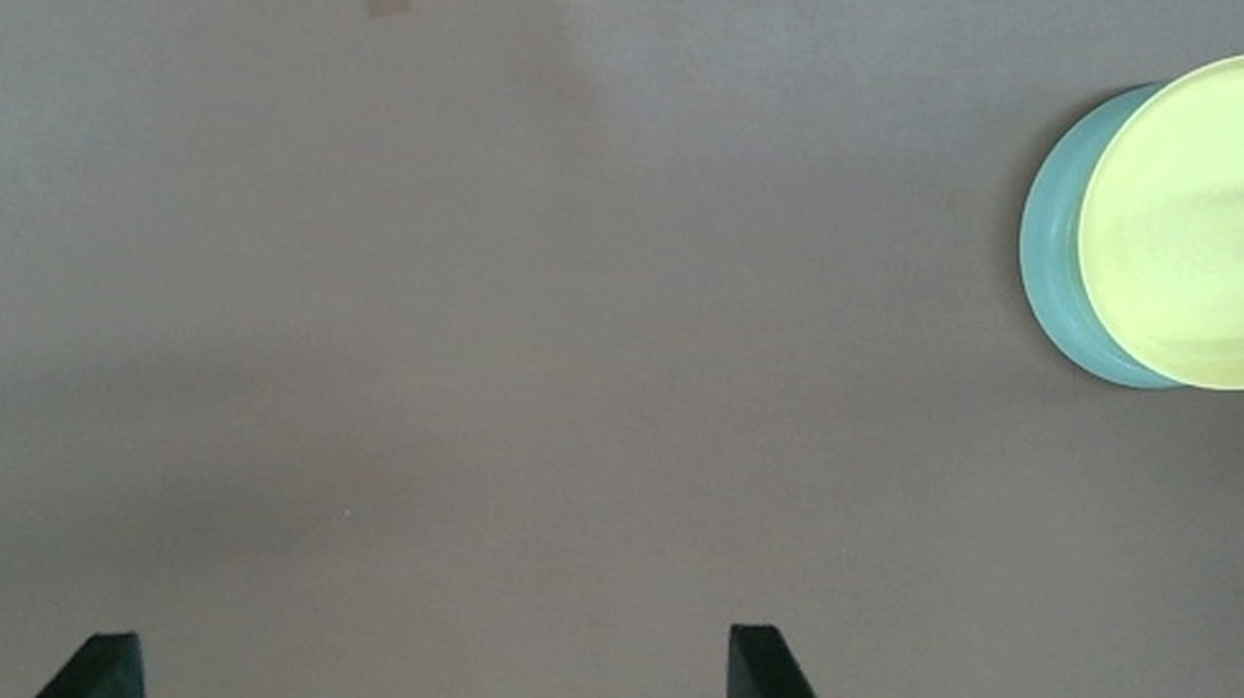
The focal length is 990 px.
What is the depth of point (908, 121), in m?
0.568
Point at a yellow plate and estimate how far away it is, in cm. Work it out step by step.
Position in the image: (1194, 222)
Endpoints: (1194, 72), (1194, 383)
Apparent size = 383 - 72 = 311 px
Real size ~ 17.5 cm
Depth = focal length * real size / apparent size = 990 * 17.5 / 311 = 55.7 cm
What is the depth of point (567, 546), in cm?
59.7
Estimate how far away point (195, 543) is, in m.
0.592
